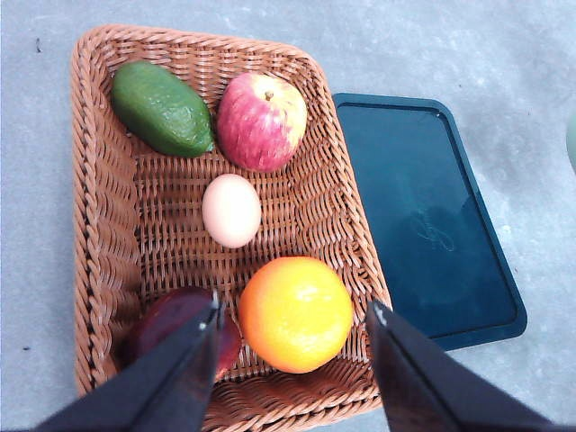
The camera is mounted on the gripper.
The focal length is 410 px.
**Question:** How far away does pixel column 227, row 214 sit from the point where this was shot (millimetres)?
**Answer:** about 295 mm

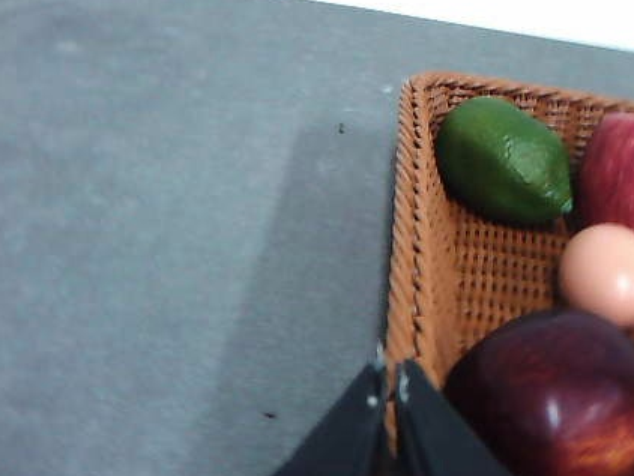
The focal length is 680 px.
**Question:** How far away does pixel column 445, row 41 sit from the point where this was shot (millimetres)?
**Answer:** about 641 mm

